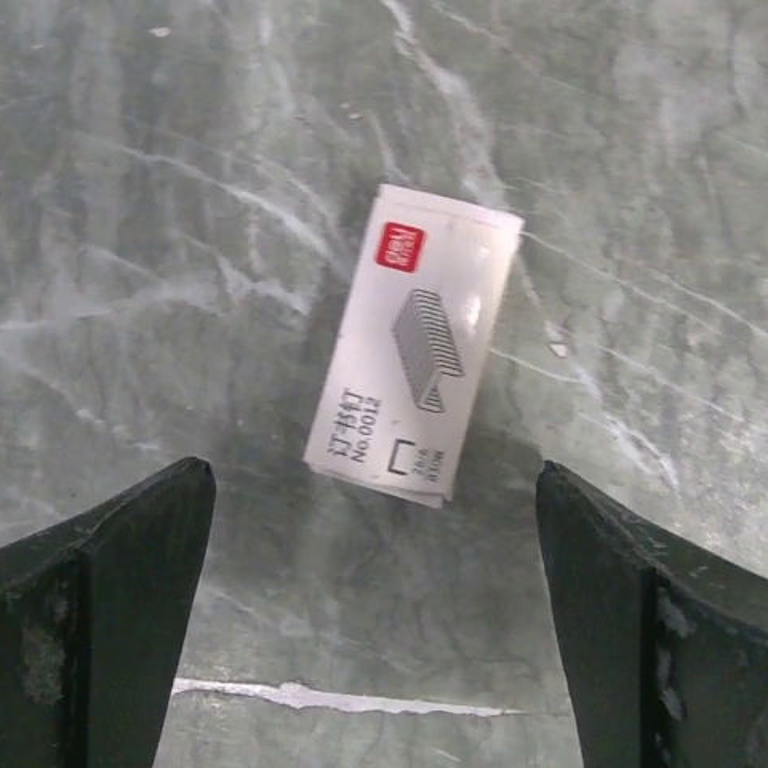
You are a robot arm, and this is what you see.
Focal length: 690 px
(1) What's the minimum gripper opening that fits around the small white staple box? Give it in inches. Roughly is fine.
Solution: About 1 in.
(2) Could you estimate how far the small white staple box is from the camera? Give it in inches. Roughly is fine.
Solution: About 5 in.
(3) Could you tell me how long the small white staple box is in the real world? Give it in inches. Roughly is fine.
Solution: About 2 in.
